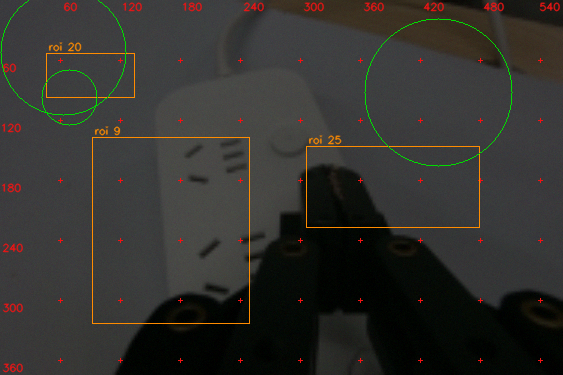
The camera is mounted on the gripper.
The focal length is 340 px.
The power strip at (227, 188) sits 12 cm from the camera.
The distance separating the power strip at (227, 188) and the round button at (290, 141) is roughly 3 cm.
